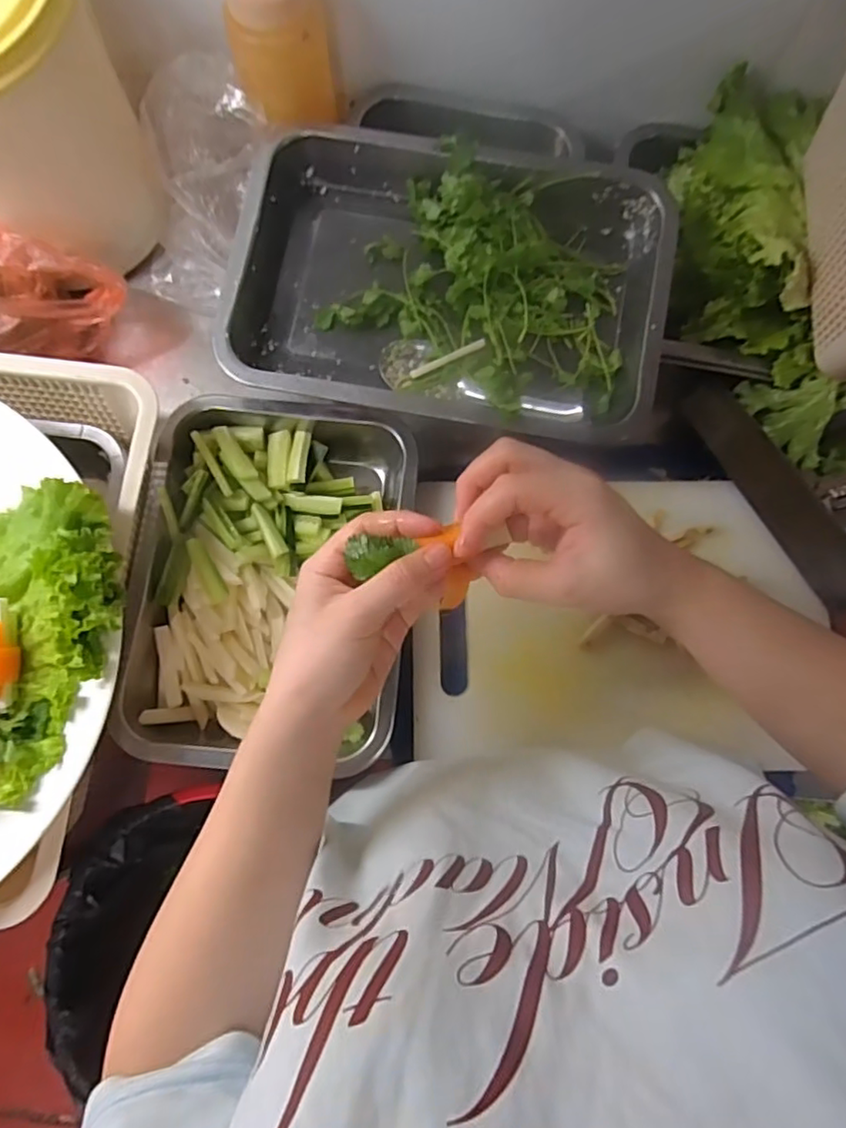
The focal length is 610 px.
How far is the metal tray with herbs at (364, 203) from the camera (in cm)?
45.0
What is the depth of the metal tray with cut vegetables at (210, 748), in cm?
44.9
